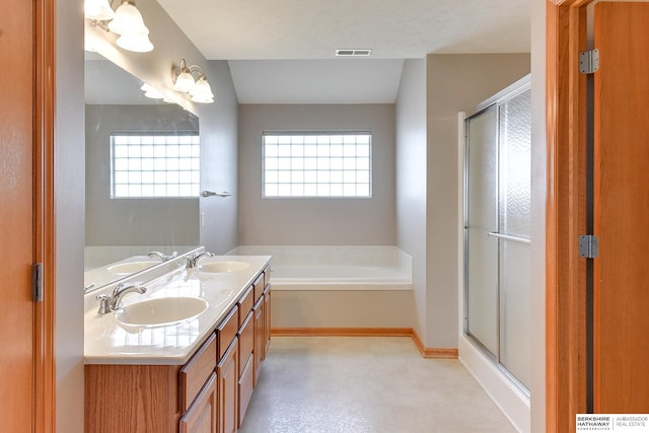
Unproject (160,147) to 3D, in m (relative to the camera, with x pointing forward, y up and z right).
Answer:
(2.16, 0.42, -1.01)

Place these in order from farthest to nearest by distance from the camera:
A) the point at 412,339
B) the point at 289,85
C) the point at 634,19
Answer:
the point at 289,85, the point at 412,339, the point at 634,19

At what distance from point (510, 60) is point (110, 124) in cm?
297

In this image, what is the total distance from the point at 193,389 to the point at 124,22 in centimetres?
158

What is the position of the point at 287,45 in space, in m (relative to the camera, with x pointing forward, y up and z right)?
(2.69, 1.31, -0.28)

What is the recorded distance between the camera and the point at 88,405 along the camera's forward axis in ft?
3.43

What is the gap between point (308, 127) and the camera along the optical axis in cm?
436

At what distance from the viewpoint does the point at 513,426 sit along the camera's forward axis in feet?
6.64

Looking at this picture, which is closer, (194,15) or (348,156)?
(194,15)

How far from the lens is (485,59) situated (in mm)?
2924

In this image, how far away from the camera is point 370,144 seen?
172 inches

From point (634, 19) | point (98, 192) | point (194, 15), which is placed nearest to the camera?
point (634, 19)

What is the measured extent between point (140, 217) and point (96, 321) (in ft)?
2.40

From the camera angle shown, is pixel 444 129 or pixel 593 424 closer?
pixel 593 424

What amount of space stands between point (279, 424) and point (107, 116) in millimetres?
1875

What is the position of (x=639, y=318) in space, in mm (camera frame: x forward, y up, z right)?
(1292, -377, 1158)

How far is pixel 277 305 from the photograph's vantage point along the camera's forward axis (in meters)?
3.40

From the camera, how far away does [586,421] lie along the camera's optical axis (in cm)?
131

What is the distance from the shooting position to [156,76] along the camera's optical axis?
7.06 ft

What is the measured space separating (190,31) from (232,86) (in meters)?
1.49

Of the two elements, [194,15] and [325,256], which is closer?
[194,15]

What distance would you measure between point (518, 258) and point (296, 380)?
1.71 meters

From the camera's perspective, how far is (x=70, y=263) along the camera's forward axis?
98 cm
